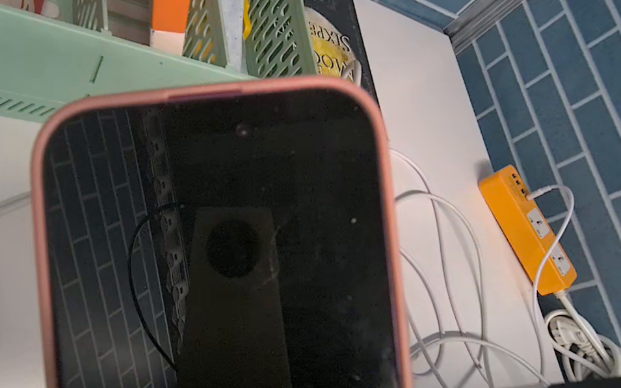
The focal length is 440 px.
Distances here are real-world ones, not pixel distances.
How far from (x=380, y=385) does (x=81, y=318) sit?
0.191 ft

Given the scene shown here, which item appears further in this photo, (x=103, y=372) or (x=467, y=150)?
(x=467, y=150)

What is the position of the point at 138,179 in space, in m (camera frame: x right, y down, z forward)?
(-0.033, -0.002, 0.080)

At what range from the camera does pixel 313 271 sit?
0.274 feet

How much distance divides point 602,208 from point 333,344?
644 mm

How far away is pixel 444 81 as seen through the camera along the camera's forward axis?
0.685 metres

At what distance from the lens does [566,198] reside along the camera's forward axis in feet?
2.121

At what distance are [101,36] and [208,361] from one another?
20.6 centimetres

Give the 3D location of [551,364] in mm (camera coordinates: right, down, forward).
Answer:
(287, 196, 573)

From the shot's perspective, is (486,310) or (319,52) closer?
(319,52)

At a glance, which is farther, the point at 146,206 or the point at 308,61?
the point at 308,61

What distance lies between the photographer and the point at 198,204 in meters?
0.081

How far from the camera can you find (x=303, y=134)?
84mm

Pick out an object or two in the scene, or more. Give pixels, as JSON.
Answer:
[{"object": "pink-cased phone", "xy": [224, 280]}]

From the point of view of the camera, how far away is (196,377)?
0.080 meters

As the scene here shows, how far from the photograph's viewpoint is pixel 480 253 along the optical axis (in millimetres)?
535

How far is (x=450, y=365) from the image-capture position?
450 millimetres

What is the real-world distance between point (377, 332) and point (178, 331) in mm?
38
